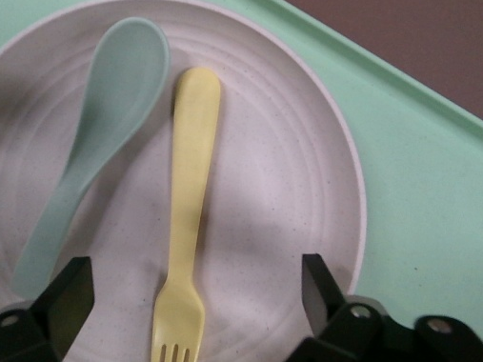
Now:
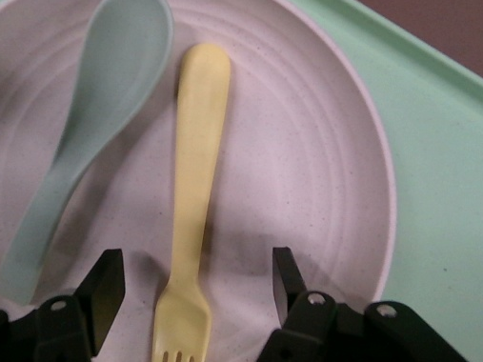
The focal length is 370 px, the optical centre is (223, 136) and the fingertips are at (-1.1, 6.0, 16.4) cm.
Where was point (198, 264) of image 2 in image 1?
[193, 265]
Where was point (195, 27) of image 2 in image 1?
[189, 52]
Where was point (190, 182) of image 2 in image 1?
[184, 191]
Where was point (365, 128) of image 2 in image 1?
[339, 142]
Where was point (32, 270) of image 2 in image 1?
[44, 271]
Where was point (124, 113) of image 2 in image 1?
[126, 130]
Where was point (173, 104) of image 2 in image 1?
[170, 121]
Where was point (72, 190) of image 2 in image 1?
[80, 199]
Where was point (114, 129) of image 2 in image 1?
[117, 144]
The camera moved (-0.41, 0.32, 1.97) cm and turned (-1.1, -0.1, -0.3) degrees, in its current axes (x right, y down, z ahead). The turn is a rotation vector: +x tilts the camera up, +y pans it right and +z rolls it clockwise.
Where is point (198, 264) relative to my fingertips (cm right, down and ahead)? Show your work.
Same point in image 1: (193, 265)
Lens distortion: small
Without the rotation = (193, 265) rotated by (1.1, 0.1, 0.3) degrees = (193, 257)
Shift in y = 257 - 264 = -7 px, too small to triangulate
Depth by eye: about 16.0 cm
Right of the camera = (x - centre x) * depth / focal length = (198 - 223) * 16.0 / 370 = -1.1 cm
Down from the camera = (y - centre y) * depth / focal length = (264 - 136) * 16.0 / 370 = 5.5 cm
Offset = (right, down, depth) - fingertips = (-1.1, 5.5, 16.0) - (-1.1, 6.0, 16.4) = (0.0, -0.5, -0.4) cm
Is that point where the fingertips would close? yes
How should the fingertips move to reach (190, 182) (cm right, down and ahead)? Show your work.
Same point in image 1: (184, 191)
Lens distortion: small
Without the rotation = (184, 191) rotated by (1.1, 0.1, 0.3) degrees = (184, 184)
Shift in x = 184 - 190 = -6 px, too small to triangulate
Depth by eye: about 15.9 cm
Right of the camera = (x - centre x) * depth / focal length = (190 - 223) * 15.9 / 370 = -1.4 cm
Down from the camera = (y - centre y) * depth / focal length = (182 - 136) * 15.9 / 370 = 2.0 cm
Offset = (right, down, depth) - fingertips = (-1.4, 2.0, 15.9) - (-1.1, 6.0, 16.4) = (-0.3, -4.0, -0.5) cm
Is that point where the fingertips would close? no
